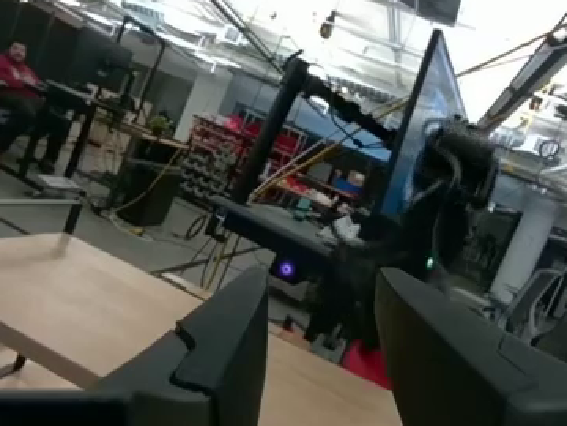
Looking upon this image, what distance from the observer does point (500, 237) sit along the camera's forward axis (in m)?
4.370

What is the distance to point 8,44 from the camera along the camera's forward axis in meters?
4.061

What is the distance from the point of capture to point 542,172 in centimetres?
429.8

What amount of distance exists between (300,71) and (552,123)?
371.7 cm

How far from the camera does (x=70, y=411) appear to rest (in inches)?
1.40

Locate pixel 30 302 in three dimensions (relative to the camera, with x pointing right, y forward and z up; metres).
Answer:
(-0.169, 0.340, -0.059)

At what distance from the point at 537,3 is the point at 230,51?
8.247 feet

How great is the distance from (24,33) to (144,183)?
1549 mm

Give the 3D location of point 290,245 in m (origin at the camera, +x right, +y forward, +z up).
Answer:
(0.016, 1.193, -0.074)

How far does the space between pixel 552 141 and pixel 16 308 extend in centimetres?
463.8

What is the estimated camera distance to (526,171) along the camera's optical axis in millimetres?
4325

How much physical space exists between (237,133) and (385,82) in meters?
1.394

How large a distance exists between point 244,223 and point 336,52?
11.931 ft

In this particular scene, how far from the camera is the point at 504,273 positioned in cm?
436.0

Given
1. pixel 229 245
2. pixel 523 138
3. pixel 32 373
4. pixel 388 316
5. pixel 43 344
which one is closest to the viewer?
pixel 388 316

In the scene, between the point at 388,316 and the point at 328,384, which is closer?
the point at 388,316

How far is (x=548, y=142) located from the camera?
13.909 feet

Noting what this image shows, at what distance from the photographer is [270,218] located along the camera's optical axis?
4.116 ft

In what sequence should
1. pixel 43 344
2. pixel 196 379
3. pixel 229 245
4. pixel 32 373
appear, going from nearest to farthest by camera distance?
pixel 196 379, pixel 43 344, pixel 32 373, pixel 229 245

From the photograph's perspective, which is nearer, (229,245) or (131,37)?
(229,245)

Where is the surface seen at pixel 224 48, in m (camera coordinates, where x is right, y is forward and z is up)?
(-0.539, 4.599, 1.500)

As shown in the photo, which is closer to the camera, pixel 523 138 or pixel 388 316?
pixel 388 316

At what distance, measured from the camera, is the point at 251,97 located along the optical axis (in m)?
4.570
